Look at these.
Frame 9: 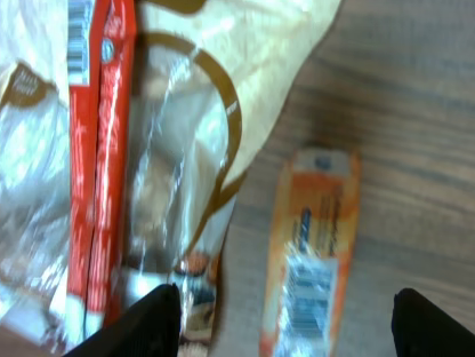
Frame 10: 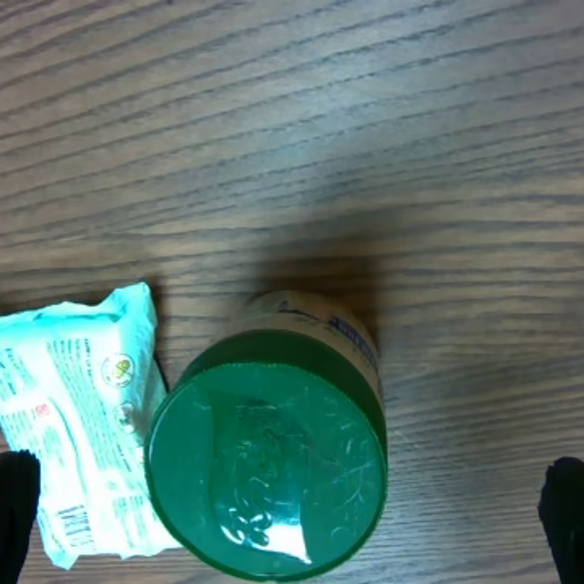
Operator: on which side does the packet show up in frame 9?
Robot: Right
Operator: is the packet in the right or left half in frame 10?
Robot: Left
